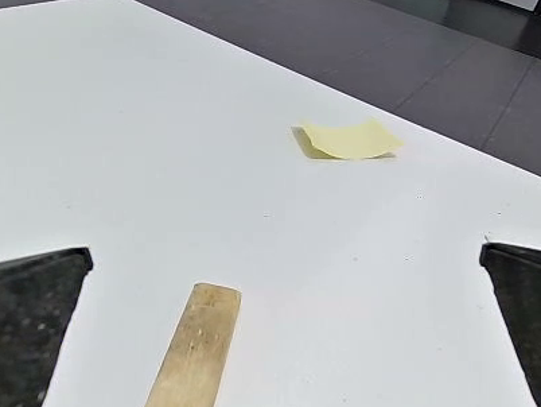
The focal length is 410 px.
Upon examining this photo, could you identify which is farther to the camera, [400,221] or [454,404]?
[400,221]

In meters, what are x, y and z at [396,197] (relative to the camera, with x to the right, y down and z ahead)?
(0.098, -0.005, 0.312)

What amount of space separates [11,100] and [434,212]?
0.332 m

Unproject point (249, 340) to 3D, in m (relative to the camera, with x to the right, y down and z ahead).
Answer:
(-0.010, 0.065, 0.190)

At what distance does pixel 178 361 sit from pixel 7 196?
6.10 inches

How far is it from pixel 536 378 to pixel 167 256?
0.626ft

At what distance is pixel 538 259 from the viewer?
0.071 metres

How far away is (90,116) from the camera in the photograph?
338 mm

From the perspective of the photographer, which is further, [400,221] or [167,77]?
[167,77]

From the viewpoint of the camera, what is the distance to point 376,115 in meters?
0.422

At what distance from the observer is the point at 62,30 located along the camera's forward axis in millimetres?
457

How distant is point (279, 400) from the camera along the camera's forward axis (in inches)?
6.64

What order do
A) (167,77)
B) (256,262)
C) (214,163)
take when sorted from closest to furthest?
(256,262) → (214,163) → (167,77)

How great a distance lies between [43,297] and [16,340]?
0.034 ft

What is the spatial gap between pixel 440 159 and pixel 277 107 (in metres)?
0.163

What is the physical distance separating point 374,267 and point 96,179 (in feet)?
0.608

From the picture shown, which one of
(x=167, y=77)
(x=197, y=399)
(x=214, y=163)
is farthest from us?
(x=167, y=77)

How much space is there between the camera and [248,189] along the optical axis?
11.52 inches

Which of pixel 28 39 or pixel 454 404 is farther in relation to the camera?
pixel 28 39

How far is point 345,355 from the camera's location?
0.191 m

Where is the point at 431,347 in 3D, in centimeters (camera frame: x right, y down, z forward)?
(8.4, 7.5, 20.1)

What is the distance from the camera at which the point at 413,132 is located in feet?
1.344

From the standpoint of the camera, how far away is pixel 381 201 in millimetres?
304
